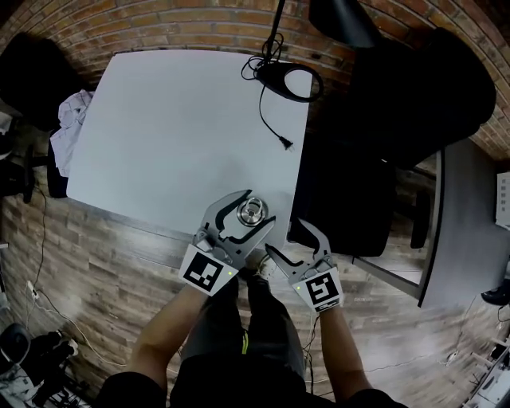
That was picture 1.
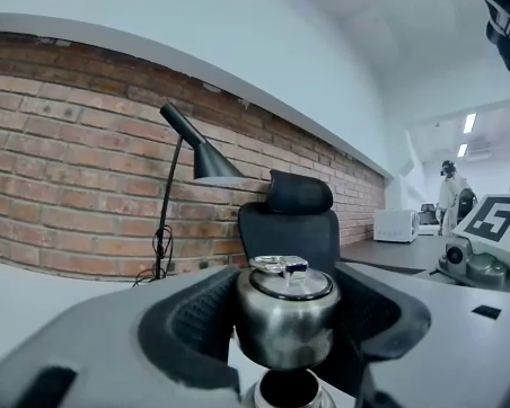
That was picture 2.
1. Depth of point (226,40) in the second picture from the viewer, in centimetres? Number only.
46.2
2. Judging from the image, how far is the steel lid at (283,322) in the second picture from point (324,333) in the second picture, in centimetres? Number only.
2.3
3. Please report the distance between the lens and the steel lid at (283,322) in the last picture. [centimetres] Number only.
6.9
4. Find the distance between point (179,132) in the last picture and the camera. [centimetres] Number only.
43.4
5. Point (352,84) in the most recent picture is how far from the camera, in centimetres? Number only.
101.4
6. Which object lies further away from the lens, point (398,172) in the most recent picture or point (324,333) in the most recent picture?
point (398,172) in the most recent picture
